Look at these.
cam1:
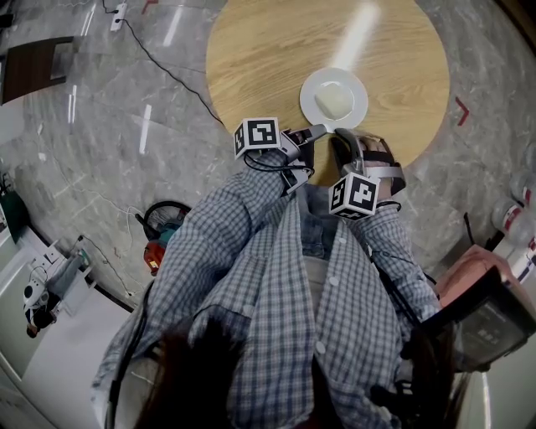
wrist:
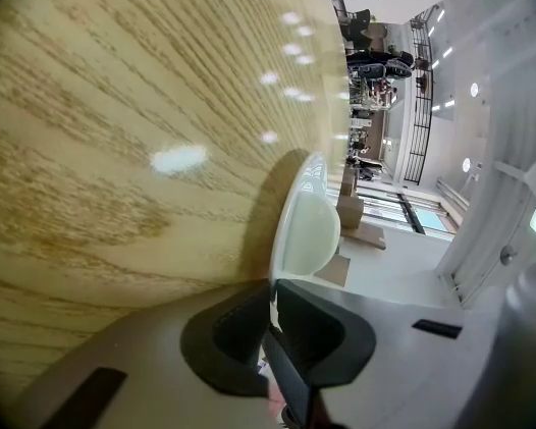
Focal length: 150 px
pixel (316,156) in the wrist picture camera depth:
13 cm
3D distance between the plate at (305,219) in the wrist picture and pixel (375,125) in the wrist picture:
764 cm
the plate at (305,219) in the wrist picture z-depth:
13 cm
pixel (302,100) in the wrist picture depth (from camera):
11 cm
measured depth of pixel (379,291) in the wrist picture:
182 cm
